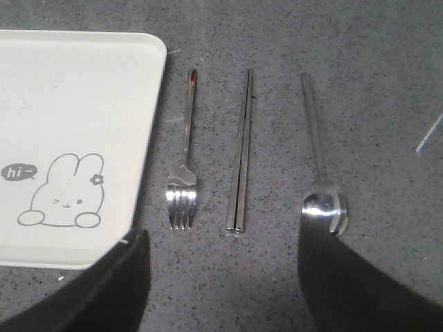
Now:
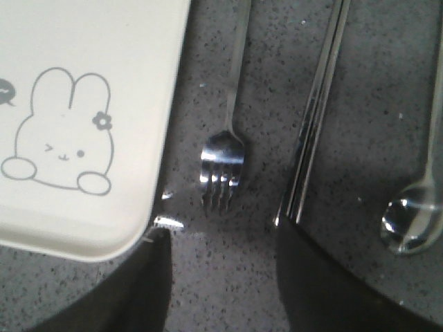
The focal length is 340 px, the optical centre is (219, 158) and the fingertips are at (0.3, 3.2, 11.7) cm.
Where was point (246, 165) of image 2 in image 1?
[200, 194]
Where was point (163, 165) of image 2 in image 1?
[140, 202]
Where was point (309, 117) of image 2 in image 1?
[238, 159]
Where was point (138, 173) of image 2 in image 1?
[121, 209]
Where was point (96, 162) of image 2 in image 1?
[90, 206]
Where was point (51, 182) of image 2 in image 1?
[55, 223]
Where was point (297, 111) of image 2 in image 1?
[231, 158]
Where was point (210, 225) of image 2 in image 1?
[177, 239]
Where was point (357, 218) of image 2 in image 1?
[287, 218]
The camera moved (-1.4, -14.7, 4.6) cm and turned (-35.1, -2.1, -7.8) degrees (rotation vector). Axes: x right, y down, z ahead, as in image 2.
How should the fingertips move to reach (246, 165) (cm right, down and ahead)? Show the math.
In image 1: (200, 194)
Lens distortion: small
With the camera's turn undone = (200, 194) rotated by (35.1, 2.1, 7.8) degrees = (222, -33)
Disparity in y = -33 - 165 = -198 px
Pixels from centre = -33 - 158 = -191 px
Depth = (focal length * move down - pixels from centre * move ahead) / disparity = (340 * (-14.7) - (-191) * 4.6) / (-198) = (-4998 - (-878.6)) / (-198) = -4119.4 / (-198) = 20.8 cm
Right of the camera = (x - centre x) * depth / focal length = (246 - 219) * 20.8 / 340 = 1.7 cm
Down from the camera = (y - centre y) * depth / focal length = (165 - 158) * 20.8 / 340 = 0.4 cm
From the fingertips = (right, down, depth) - fingertips = (1.7, 0.4, 20.8) - (0.3, 3.2, 11.7) = (1.4, -2.8, 9.1) cm
Between the fingers? no
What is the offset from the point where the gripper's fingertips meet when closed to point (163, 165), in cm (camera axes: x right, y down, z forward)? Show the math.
In image 1: (140, 202)
Lens distortion: small
With the camera's turn undone = (140, 202) rotated by (35.1, 2.1, 7.8) degrees = (154, -32)
Disparity in y = -32 - 165 = -197 px
Pixels from centre = -32 - 158 = -190 px
Depth = (focal length * move down - pixels from centre * move ahead) / disparity = (340 * (-14.7) - (-190) * 4.6) / (-197) = (-4998 - (-874)) / (-197) = -4124 / (-197) = 20.9 cm
Right of the camera = (x - centre x) * depth / focal length = (163 - 219) * 20.9 / 340 = -3.4 cm
Down from the camera = (y - centre y) * depth / focal length = (165 - 158) * 20.9 / 340 = 0.4 cm
From the fingertips = (right, down, depth) - fingertips = (-3.4, 0.4, 20.9) - (0.3, 3.2, 11.7) = (-3.7, -2.8, 9.2) cm
Between the fingers? no
